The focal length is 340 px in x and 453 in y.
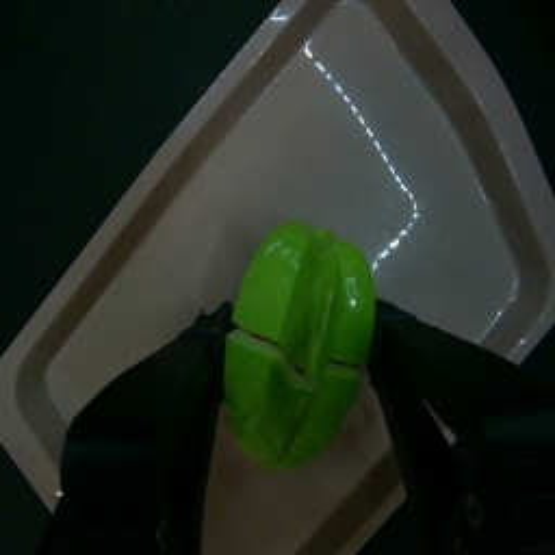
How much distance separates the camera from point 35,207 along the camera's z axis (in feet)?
0.47

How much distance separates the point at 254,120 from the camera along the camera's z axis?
0.485ft

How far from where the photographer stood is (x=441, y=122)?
6.01 inches

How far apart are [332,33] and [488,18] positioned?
7.1 cm

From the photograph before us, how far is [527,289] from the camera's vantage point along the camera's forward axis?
15.6 centimetres

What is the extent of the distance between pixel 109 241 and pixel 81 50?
61mm

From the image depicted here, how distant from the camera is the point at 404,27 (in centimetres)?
14.6

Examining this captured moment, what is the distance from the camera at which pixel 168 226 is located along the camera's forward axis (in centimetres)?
14.9

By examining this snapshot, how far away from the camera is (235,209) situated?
0.15m

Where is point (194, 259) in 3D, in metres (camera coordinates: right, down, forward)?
(-0.038, -0.006, 0.150)

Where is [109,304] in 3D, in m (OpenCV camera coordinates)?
(-0.075, 0.010, 0.150)

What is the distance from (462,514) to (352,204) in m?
0.10

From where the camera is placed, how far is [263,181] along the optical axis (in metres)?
0.15

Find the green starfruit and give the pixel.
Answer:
(308,347)

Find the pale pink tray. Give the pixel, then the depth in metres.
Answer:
(412, 131), 0.152 metres

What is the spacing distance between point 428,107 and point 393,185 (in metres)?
0.03
